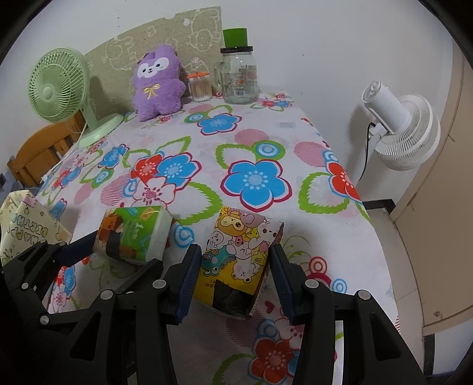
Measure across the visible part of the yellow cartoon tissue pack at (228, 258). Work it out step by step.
Real size: about 4.4 cm
Endpoints: (205, 250), (267, 272)
Size in the image = sqrt((267 - 205)^2 + (272 - 250)^2) = 66 px
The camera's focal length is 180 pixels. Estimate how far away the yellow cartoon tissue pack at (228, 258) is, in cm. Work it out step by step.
Depth = focal length * real size / size in the image = 180 * 4.4 / 66 = 12.0 cm
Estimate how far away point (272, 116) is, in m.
0.324
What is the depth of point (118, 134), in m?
0.369
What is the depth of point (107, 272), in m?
0.147
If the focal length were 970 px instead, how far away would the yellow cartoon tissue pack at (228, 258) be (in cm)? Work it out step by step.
Depth = focal length * real size / size in the image = 970 * 4.4 / 66 = 64.7 cm
